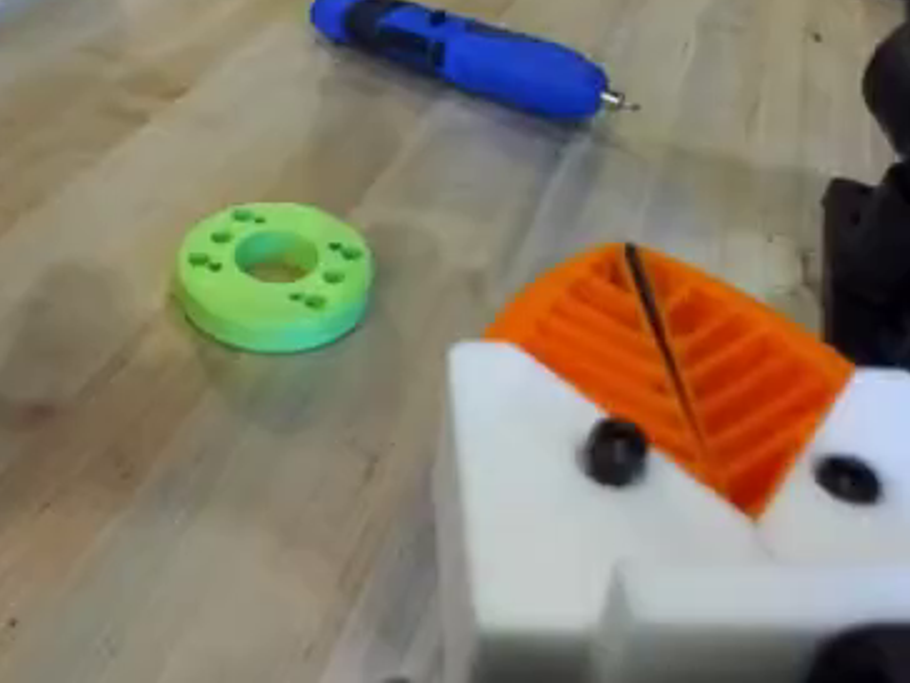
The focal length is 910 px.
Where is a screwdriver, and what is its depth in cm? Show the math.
Position in the image: (511, 68)
Opposite edges: (312, 4), (636, 107)
Size in the image = √((636 - 312)² + (107 - 4)²) = 340 px
True size ≈ 22.9 cm
Distance = focal length · true size / size in the image = 910 · 22.9 / 340 = 61.3 cm
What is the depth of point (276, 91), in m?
0.571
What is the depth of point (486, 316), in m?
0.428
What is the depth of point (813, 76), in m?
0.686
